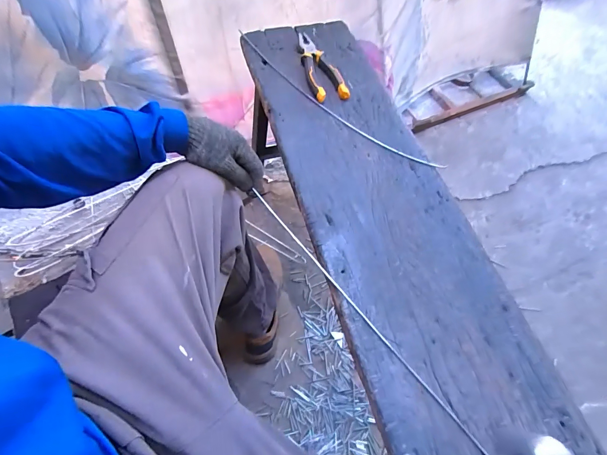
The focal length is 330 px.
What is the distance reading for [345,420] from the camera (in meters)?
0.748

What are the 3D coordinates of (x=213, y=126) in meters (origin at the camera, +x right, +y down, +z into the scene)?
(-0.128, -0.142, 0.469)

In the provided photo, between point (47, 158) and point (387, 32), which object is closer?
point (47, 158)

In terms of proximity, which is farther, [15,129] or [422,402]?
[422,402]

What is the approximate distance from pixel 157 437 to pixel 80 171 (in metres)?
0.303

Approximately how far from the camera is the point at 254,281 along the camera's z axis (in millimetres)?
617

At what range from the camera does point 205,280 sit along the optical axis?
0.449 m

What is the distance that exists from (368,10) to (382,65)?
150 mm

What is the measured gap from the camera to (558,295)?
0.915 metres

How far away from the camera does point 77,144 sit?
0.361 metres

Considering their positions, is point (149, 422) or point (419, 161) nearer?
point (149, 422)

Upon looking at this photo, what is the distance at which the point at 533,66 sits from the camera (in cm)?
139.1

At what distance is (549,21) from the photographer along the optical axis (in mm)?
1547

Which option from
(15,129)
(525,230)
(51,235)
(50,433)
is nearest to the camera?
(50,433)

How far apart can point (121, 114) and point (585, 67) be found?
176.3 cm

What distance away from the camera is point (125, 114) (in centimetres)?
40.4

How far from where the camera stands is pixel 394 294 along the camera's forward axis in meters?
0.471

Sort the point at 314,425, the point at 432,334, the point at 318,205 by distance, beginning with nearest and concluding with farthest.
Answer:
the point at 432,334 < the point at 318,205 < the point at 314,425

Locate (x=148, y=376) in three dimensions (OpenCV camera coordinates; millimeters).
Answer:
(-176, 169, 378)

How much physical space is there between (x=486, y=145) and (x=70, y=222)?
1315mm

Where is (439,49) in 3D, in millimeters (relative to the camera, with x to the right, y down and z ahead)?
(473, -620, 1157)

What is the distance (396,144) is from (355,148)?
8.7cm

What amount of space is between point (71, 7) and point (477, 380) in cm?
94.7
